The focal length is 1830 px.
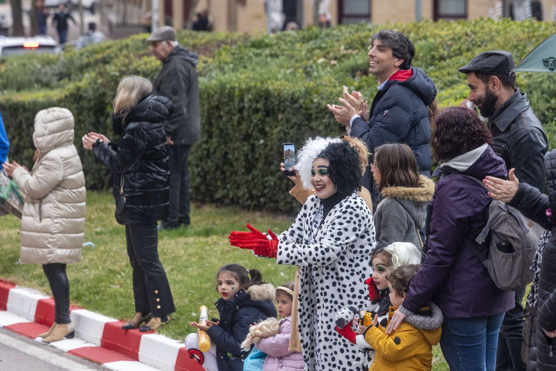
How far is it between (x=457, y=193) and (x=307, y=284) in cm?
164

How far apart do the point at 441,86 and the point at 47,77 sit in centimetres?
1660

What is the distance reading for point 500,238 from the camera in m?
8.43

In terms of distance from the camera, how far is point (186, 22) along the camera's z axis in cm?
7017

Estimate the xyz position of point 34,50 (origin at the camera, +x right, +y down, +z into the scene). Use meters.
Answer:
(-6.35, -3.52, 47.96)

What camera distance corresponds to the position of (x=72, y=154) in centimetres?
1509

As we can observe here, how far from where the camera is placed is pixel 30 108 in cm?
2943

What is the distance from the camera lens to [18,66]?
37135 millimetres

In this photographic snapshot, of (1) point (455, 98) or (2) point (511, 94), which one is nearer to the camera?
(2) point (511, 94)

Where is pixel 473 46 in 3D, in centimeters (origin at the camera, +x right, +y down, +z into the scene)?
(247, -175, 2308)

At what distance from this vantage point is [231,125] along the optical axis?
23.0 metres

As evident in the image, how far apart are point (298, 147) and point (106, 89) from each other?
23.2ft

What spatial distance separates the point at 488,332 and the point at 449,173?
86 centimetres

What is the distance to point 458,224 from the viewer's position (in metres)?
8.46

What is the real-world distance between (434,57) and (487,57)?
13203mm

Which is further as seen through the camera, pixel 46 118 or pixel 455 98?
pixel 455 98

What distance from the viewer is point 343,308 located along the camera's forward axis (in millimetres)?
9617

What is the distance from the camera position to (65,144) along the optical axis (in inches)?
594

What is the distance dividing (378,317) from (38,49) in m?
40.3

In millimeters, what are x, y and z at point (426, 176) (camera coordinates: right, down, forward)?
(1021, -64, 12563)

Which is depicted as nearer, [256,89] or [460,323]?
[460,323]

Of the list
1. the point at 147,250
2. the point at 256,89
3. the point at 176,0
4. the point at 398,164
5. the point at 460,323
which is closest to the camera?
the point at 460,323

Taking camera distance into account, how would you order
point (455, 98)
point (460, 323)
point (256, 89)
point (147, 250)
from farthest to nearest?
point (256, 89) > point (455, 98) > point (147, 250) > point (460, 323)
